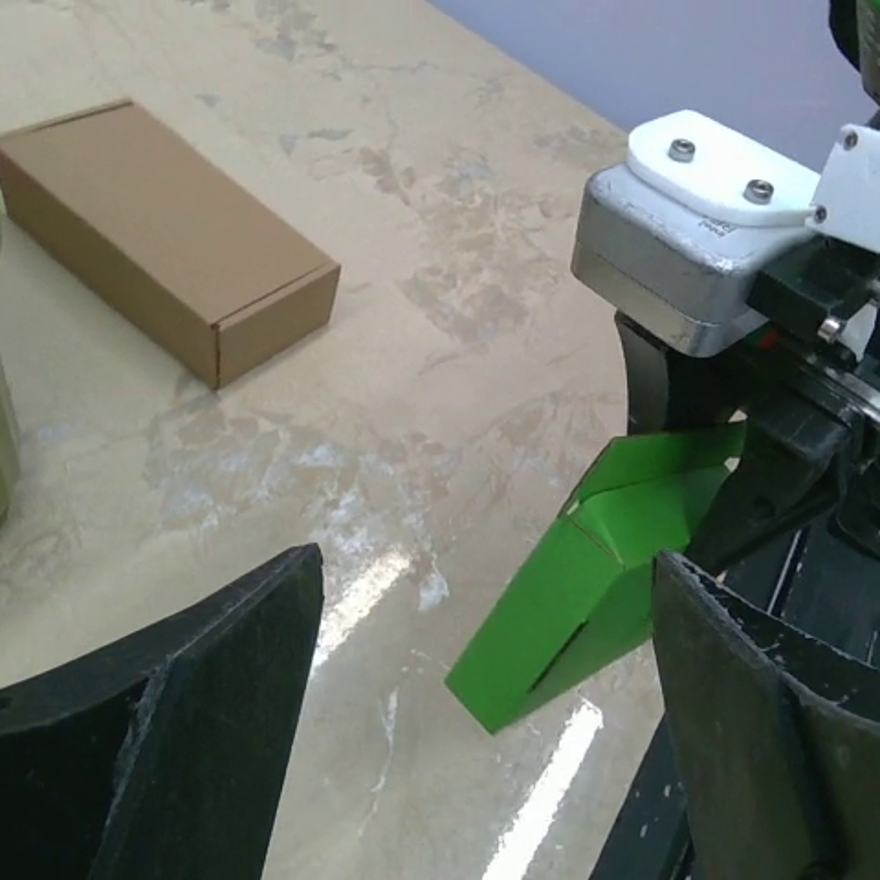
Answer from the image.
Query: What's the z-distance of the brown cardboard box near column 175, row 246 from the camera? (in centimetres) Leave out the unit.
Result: 39.1
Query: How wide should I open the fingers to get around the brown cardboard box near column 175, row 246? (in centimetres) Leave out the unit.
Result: 10.3
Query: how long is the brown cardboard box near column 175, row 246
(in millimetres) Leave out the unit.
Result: 189
